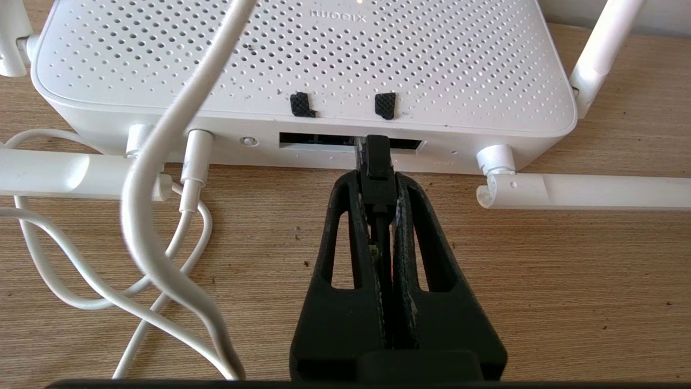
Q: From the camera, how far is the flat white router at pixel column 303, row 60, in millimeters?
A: 124 millimeters.
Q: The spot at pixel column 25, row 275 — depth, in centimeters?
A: 11.8 centimeters.
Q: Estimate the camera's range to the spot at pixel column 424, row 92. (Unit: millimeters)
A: 126 millimeters.
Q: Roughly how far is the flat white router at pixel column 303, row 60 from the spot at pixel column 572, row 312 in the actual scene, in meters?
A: 0.143 meters.
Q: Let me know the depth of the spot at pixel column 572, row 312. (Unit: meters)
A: 0.141 meters.
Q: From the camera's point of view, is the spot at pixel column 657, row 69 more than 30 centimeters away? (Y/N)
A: N.
